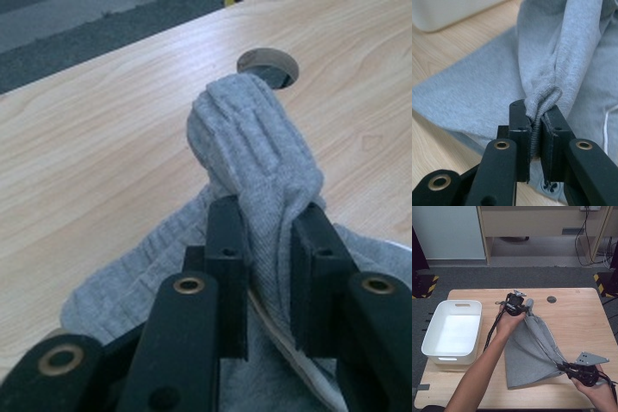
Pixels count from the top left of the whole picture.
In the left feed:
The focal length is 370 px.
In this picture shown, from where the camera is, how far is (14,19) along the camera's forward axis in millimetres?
1282

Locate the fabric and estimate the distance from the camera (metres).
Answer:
[263, 162], 0.122 metres

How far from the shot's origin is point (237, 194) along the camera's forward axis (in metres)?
0.124

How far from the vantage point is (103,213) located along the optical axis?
0.224m

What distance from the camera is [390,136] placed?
0.841 feet

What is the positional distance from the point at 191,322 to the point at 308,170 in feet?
0.240

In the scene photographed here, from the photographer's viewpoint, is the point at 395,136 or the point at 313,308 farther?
the point at 395,136

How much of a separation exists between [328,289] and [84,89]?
25.2 centimetres

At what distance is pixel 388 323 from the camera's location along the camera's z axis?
5.9cm

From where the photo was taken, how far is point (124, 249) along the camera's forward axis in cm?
21.3

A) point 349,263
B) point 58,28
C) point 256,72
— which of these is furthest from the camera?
point 58,28

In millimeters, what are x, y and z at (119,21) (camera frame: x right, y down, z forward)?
(-294, -629, 1280)

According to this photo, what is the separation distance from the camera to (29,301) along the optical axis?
0.198 metres

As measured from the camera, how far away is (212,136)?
5.41 inches

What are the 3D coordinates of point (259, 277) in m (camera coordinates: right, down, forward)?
(0.015, 0.020, 0.104)

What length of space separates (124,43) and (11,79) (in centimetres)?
36.0

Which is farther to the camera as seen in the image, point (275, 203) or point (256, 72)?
point (256, 72)

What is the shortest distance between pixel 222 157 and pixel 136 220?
10.5cm
